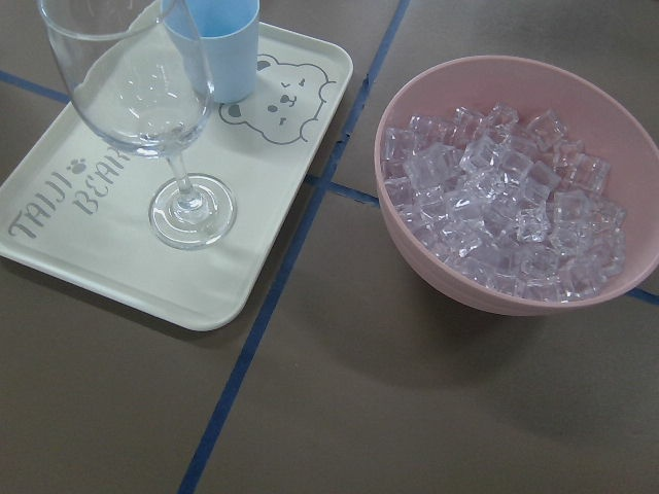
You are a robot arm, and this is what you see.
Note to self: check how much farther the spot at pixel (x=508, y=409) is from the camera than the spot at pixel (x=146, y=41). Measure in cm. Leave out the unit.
9.7
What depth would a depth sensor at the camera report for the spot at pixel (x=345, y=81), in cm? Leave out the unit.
45.5
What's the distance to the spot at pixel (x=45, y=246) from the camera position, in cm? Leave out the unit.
37.7
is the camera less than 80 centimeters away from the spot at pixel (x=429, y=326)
Yes.
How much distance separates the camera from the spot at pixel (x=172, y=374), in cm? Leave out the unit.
34.0
